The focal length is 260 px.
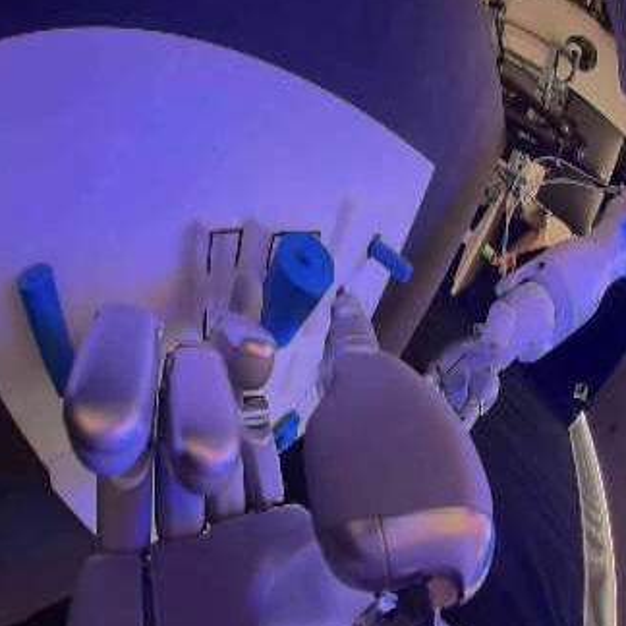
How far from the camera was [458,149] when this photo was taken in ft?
1.061

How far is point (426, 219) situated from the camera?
35.2 centimetres

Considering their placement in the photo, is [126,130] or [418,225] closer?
[126,130]

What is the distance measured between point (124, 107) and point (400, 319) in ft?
1.720

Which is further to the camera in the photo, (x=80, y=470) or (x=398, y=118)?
(x=398, y=118)

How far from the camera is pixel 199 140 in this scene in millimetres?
99

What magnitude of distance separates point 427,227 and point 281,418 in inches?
12.11

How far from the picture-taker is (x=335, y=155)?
0.164m

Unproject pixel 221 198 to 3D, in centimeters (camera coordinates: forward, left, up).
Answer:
(12.1, 4.4, 4.7)

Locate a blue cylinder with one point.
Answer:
(290,283)

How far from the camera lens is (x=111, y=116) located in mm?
68

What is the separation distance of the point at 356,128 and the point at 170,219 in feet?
0.428

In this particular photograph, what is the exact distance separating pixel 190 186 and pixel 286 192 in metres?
0.060

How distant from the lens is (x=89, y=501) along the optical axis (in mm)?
122

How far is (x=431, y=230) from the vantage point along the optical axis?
0.395 metres

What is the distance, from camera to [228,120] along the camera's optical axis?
105 mm

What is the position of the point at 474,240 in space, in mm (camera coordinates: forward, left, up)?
(1538, -1058, 404)
